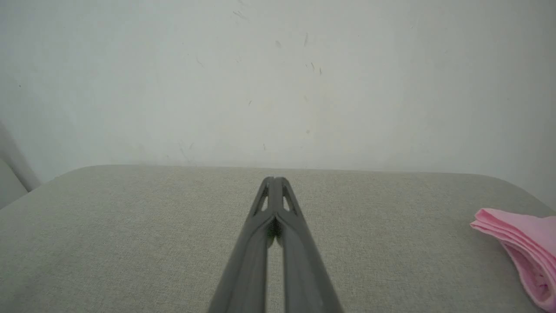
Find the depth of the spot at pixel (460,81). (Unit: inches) 18.1
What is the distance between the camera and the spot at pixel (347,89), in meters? 0.505
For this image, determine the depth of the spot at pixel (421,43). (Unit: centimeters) 43.6
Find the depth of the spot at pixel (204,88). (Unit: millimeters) 557
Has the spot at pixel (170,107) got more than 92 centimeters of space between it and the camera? nope
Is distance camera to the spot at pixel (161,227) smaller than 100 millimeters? nope
